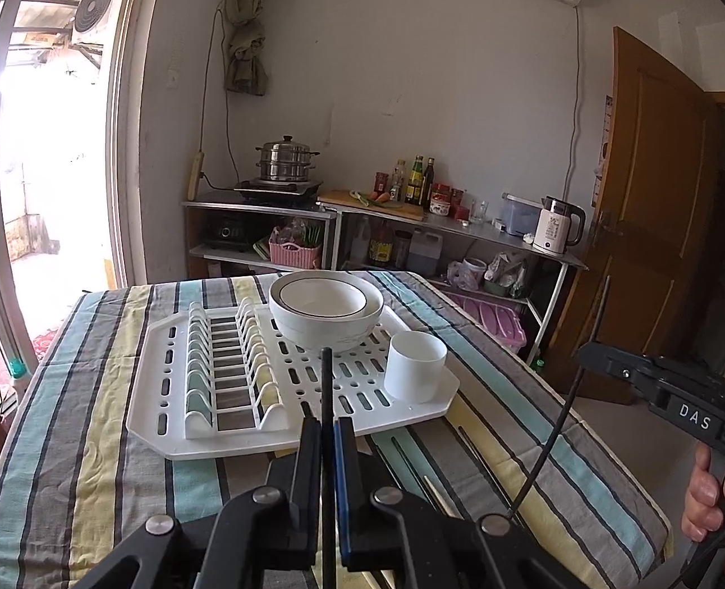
Of the spot at <114, 168> and the spot at <562, 388>, the more distant from the viewpoint is the spot at <562, 388>.
Seen from the camera, the spot at <324, 211> lies at a depth of 55.4 inches.
As for the spot at <444, 242> and the spot at <367, 536>, the farther away is the spot at <444, 242>.
The distance of the spot at <367, 536> from the spot at <258, 356> is about 14.1 inches.
From the look of it, the spot at <258, 356> is 15.7 inches from the camera.
